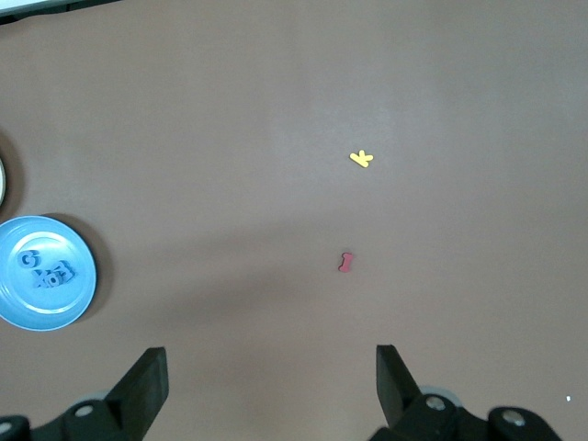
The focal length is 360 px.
**From the camera, how far is pixel (57, 156)?**
Approx. 59.3 centimeters.

**Range to the blue plate @ (37, 310)?**
Approx. 61.2 centimeters.

**pixel (521, 32) further than 100 centimeters from cam**
Nope.

